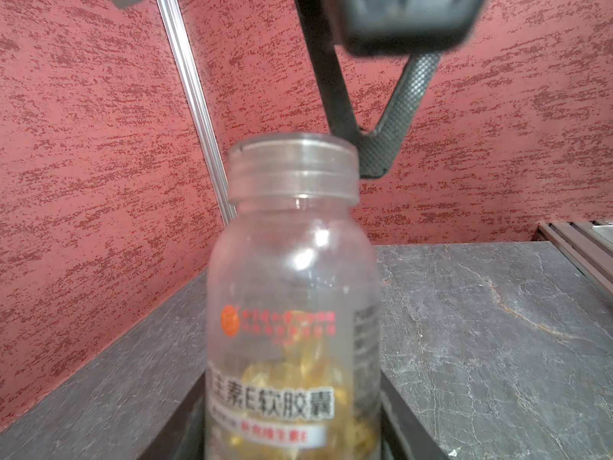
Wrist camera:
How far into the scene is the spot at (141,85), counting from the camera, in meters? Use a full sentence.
Seen from the camera, the spot at (141,85) lies at a depth of 0.544 m.
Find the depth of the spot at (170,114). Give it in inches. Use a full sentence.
The spot at (170,114) has a depth from the camera of 24.0 in.
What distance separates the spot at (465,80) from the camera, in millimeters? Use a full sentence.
The spot at (465,80) lies at roughly 490 mm from the camera.
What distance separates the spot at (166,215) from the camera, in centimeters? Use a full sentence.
The spot at (166,215) appears at a camera distance of 58.9 cm.
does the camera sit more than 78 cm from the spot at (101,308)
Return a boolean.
False
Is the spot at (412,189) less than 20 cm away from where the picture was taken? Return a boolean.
False
